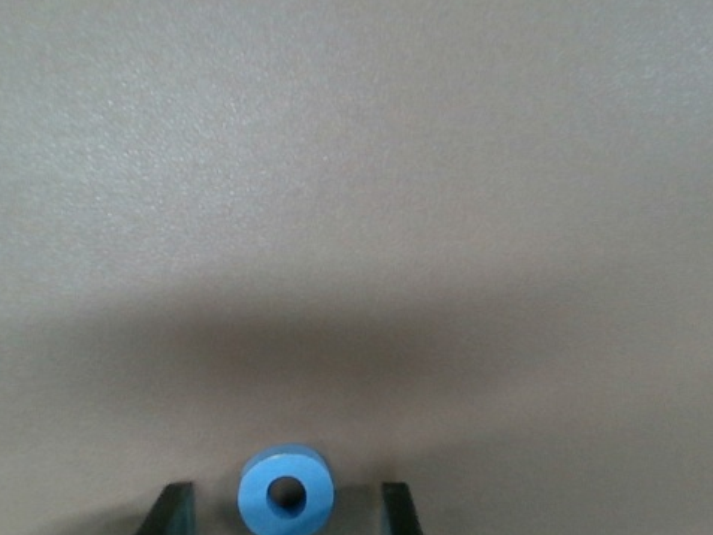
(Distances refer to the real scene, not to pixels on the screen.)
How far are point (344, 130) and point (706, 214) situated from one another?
10.9 centimetres

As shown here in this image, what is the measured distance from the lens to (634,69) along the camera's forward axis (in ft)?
0.555

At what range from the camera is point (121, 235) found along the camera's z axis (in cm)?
14.4

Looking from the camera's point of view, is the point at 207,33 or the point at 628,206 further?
the point at 628,206

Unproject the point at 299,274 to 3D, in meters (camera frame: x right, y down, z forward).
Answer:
(-0.015, 0.002, 0.153)

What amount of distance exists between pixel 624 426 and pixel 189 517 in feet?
0.417

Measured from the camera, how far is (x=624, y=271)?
171 millimetres

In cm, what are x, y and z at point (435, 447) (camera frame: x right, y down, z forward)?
(2.2, 5.1, 16.2)

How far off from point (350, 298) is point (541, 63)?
0.273ft

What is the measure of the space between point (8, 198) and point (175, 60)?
5.4cm

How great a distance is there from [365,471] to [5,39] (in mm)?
144

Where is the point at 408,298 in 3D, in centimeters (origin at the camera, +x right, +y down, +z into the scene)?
(1.4, 0.8, 15.9)

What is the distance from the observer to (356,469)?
0.158 m

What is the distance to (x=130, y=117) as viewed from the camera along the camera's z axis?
0.470 feet

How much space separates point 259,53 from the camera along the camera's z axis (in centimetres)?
14.9

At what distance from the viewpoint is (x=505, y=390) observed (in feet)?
0.542

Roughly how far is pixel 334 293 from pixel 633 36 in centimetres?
11.1

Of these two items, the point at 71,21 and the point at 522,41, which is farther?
the point at 522,41

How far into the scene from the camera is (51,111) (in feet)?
0.458

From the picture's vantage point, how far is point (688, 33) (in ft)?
0.564
